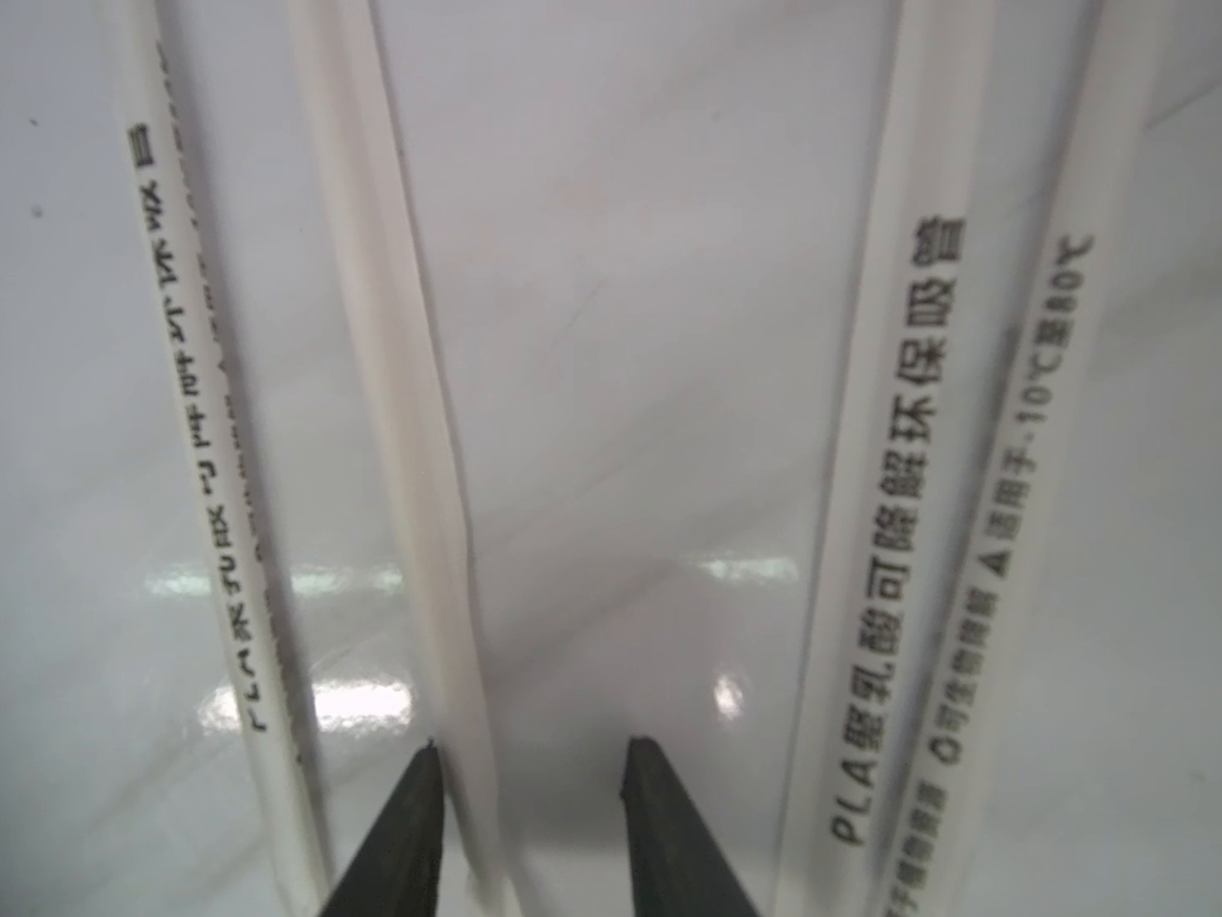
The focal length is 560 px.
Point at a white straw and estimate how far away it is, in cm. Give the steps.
Location: (974, 677)
Edges: (983, 485), (1054, 503)
Size in the image = sqrt((1054 - 983)^2 + (503 - 485)^2) = 73 px
True size: about 1.1 cm
Distance = focal length * true size / size in the image = 560 * 1.1 / 73 = 8.4 cm
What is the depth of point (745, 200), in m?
0.081
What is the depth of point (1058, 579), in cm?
8.6
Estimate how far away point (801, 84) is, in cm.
7.8
